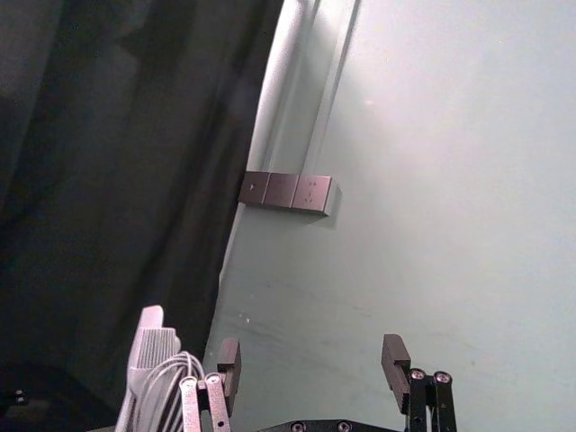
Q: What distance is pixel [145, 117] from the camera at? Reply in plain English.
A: 80.4 cm.
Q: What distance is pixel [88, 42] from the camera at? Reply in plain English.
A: 71.1 cm.
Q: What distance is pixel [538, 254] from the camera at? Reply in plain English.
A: 61.0 cm.
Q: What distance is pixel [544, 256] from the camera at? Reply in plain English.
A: 60.5 cm.
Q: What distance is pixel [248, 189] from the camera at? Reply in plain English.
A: 93.4 cm.
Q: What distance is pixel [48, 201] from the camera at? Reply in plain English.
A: 70.7 cm.
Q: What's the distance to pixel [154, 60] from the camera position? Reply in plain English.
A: Estimated at 80.3 cm.
